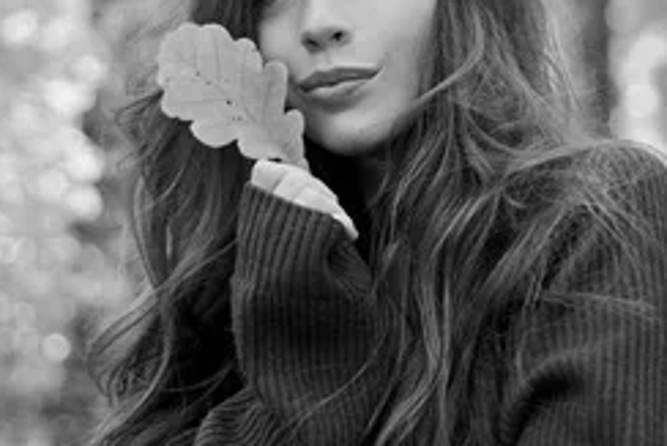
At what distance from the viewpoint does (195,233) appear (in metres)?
3.06

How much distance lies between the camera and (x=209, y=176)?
3.08 metres

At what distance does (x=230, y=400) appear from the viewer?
271 cm

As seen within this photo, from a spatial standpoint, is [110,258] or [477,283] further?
[110,258]

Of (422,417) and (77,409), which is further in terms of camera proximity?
(77,409)

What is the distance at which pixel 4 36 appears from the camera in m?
7.75

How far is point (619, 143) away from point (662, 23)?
110ft

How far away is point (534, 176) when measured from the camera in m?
2.71

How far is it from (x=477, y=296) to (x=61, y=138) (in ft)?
17.6

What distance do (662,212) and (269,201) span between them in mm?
563

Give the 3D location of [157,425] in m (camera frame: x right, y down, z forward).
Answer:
(-0.28, 0.32, 2.94)

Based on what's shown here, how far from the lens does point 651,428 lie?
2336 mm

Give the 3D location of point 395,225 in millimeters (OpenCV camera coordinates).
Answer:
(93, 4, 2777)

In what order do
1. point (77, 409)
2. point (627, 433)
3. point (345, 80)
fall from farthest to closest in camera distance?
point (77, 409) > point (345, 80) > point (627, 433)

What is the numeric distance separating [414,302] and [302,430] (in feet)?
0.93

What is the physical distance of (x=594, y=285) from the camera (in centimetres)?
249

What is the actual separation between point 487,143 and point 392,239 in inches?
8.1

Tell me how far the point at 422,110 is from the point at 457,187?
15cm

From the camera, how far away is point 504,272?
2.60 metres

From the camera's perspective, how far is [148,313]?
3079 millimetres

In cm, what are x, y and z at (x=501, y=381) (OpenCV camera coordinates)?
(24, 22, 259)

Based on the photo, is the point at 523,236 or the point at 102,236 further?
the point at 102,236

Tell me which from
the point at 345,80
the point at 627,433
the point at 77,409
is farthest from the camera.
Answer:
the point at 77,409
